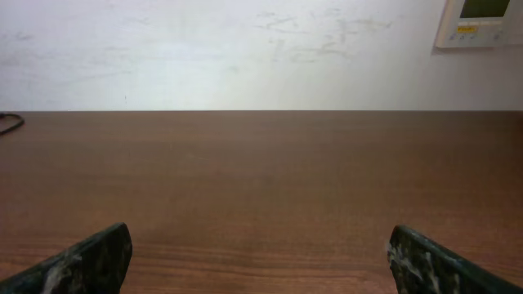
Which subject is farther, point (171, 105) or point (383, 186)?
point (171, 105)

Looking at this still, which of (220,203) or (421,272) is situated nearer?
(421,272)

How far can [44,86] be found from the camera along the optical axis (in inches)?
24.84

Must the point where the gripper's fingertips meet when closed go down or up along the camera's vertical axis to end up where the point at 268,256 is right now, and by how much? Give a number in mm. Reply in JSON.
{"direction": "down", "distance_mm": 85}

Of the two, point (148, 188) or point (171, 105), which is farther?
point (171, 105)

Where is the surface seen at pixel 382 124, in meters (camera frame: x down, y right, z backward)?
(-0.045, 0.261, -0.558)

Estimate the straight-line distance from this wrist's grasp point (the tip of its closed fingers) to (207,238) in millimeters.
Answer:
235

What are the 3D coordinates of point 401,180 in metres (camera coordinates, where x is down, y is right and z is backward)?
(0.052, 0.213, -0.394)

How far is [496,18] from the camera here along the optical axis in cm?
50.5

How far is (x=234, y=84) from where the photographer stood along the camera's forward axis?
0.61m

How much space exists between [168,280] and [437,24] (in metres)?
0.64

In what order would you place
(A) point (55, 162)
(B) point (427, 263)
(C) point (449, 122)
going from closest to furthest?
1. (B) point (427, 263)
2. (A) point (55, 162)
3. (C) point (449, 122)

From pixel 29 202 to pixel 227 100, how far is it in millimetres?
404

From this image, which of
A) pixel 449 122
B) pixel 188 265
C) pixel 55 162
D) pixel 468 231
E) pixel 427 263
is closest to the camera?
pixel 427 263

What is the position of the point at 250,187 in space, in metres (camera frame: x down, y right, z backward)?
(0.061, -0.013, -0.390)

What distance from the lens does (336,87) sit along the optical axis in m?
0.60

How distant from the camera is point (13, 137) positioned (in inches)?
21.32

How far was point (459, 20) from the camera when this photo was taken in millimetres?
510

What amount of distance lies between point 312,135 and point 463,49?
36.8 centimetres

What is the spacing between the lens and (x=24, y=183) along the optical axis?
409 millimetres

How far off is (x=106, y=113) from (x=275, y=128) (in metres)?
0.42

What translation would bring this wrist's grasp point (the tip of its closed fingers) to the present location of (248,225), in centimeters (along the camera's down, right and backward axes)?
(6.3, -1.2, -23.1)

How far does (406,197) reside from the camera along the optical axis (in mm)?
364

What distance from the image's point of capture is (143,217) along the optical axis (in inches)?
13.44

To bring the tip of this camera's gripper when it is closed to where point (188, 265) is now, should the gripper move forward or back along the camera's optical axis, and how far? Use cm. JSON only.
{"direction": "forward", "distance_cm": 18.4}

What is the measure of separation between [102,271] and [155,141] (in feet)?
1.52

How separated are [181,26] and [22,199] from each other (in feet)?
1.35
